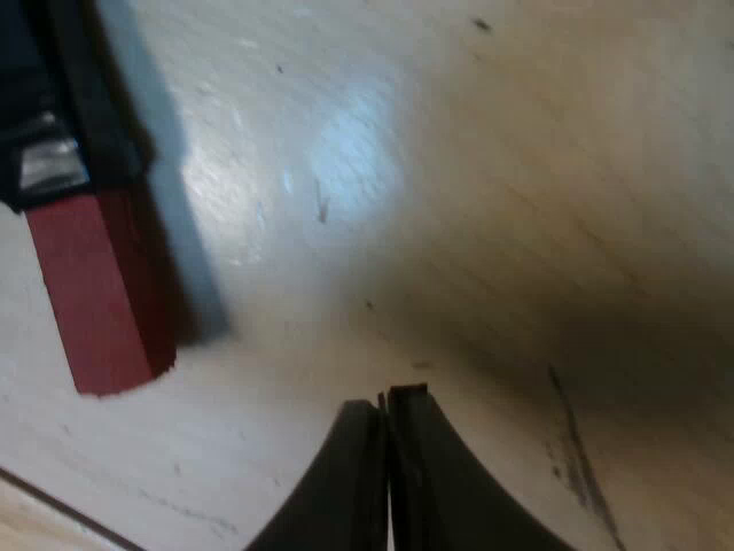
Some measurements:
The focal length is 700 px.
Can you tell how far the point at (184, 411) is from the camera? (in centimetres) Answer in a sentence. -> The distance from the camera to the point at (184, 411) is 19.7 centimetres.
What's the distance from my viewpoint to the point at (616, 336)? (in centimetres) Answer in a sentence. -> The camera sees the point at (616, 336) at a depth of 18.0 centimetres.
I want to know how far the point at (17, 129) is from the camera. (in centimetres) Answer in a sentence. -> From where the picture was taken, the point at (17, 129) is about 15.2 centimetres away.
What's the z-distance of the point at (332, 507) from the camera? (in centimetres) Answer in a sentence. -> The camera sees the point at (332, 507) at a depth of 8.0 centimetres.
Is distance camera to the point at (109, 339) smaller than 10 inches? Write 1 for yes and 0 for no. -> 1
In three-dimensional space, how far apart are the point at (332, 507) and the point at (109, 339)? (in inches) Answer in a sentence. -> From the point at (332, 507) to the point at (109, 339) it is 4.0 inches.
